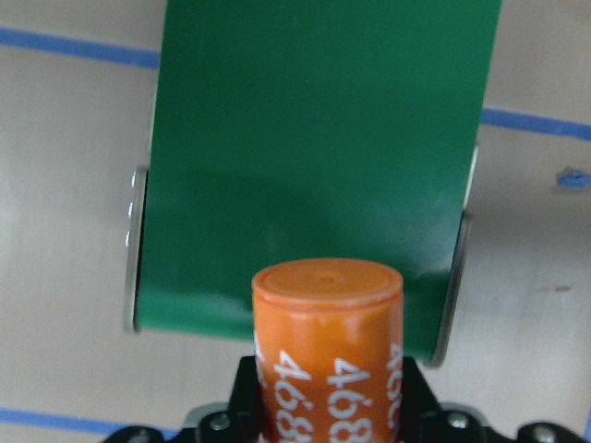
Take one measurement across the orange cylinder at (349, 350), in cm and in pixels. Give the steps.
True size ≈ 4.5 cm
Edge pixels: (257, 350), (402, 350)
Size in pixels = 402 - 257 = 145 px
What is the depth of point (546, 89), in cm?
26.8
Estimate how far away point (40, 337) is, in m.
0.280
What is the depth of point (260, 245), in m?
0.203
